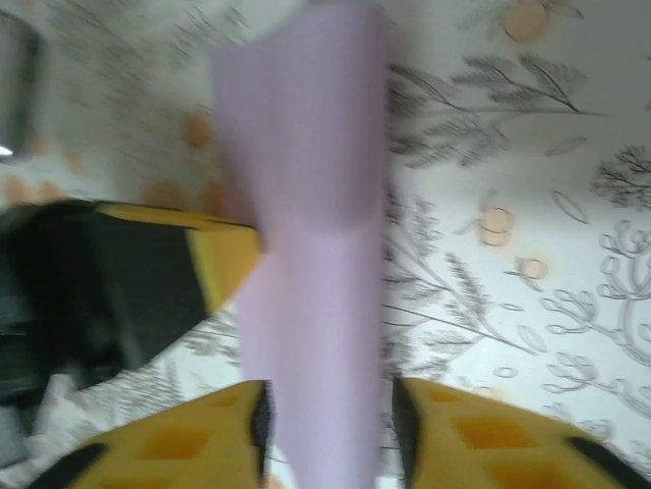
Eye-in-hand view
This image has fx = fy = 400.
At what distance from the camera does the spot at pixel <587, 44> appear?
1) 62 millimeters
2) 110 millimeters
2
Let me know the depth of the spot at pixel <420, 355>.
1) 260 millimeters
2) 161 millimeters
2
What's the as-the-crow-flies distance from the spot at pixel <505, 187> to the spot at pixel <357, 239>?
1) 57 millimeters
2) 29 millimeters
1
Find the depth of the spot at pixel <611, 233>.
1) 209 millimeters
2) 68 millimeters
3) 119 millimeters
3
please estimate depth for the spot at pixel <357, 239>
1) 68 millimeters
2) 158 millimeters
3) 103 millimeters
2
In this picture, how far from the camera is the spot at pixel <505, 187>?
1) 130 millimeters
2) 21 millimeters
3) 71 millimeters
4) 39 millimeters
1
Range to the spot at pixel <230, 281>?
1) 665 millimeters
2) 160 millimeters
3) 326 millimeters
2
